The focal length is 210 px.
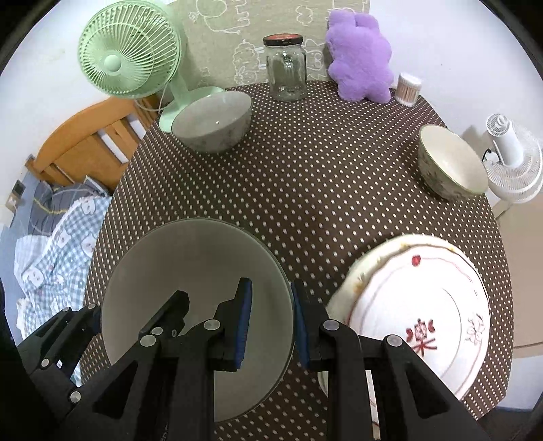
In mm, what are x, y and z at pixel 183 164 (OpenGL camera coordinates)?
(-144, 112, -315)

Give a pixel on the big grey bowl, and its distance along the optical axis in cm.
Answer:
(190,271), 13.6 cm

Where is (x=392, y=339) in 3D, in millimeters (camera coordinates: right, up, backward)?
(49, -43, -65)

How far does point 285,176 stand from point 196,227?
178 mm

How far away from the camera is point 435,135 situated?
211 millimetres

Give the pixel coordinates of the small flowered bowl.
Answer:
(450, 163)

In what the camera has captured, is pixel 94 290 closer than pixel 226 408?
No

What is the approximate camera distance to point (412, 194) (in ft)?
0.782

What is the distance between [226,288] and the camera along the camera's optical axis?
0.439 feet

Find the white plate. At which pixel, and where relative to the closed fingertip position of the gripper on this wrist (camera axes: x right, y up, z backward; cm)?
(424,305), offset (15.1, -3.6, -2.6)

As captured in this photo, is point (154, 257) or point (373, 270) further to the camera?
point (373, 270)

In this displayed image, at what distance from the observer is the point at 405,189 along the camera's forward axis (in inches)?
9.56

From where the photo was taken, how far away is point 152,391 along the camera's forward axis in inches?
1.78

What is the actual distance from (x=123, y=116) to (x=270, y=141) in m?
0.493

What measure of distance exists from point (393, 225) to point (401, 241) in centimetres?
5.8

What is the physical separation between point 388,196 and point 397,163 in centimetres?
7.2

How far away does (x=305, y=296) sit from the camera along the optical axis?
0.102 meters

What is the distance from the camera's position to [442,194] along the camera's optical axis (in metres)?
0.202

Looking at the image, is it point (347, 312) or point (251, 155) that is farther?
point (251, 155)

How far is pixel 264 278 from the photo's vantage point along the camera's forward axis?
11.2 centimetres
